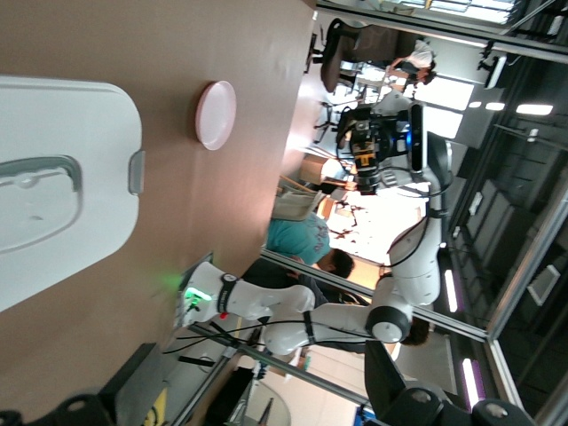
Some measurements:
**Question:** When you look at this photo, can you tell me which of the two, the point at (345, 288) or the point at (173, 20), is positioned farther away from the camera that took it?
**Answer:** The point at (345, 288)

**Question:** When you look at this photo, can you tell me which of the two, the point at (24, 366) or the point at (116, 182), is positioned farther away from the camera that took it?
**Answer:** The point at (24, 366)

**Question:** When you look at this photo, can you tell me which of the two, the point at (63, 27) or the point at (290, 213), is positioned farther away from the camera that took it?
**Answer:** The point at (290, 213)

**Question:** distance camera the point at (110, 218)
**Answer:** 0.467m

